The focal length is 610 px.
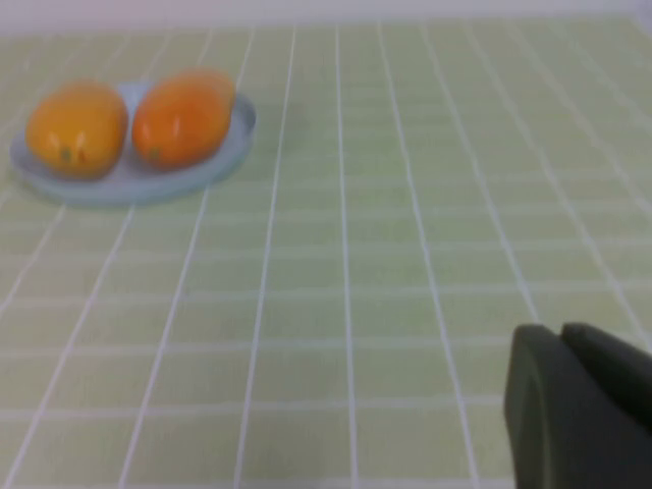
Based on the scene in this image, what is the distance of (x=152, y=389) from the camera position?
280 millimetres

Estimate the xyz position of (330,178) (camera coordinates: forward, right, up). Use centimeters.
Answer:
(41.9, 0.9, 5.0)

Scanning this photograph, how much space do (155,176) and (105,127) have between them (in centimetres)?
4.5

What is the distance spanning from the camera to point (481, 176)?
0.42m

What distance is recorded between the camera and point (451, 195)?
1.311 ft

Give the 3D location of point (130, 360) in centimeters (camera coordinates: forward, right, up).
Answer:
(29.5, -8.9, -5.2)

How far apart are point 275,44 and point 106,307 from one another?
0.39 metres

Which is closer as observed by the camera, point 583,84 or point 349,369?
point 349,369

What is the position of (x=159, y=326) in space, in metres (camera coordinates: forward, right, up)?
(0.312, -0.080, -0.038)

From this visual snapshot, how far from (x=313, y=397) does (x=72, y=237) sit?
19.0 cm

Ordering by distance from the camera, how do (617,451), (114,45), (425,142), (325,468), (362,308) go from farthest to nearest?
(114,45) > (425,142) > (362,308) > (325,468) > (617,451)

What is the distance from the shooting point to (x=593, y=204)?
38.8 centimetres

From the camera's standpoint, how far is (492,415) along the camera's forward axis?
0.27m

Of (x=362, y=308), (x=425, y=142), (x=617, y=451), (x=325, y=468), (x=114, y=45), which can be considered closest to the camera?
(x=617, y=451)

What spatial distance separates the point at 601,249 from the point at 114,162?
1.022 feet

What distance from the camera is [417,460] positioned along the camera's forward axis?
249mm

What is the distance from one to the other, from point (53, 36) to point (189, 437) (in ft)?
1.78

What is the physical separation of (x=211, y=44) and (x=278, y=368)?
1.439ft

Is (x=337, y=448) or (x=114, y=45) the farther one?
(x=114, y=45)

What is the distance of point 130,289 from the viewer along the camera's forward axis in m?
0.33

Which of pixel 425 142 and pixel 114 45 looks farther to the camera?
pixel 114 45

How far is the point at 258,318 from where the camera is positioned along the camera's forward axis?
1.034ft

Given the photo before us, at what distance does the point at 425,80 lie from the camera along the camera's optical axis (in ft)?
1.78
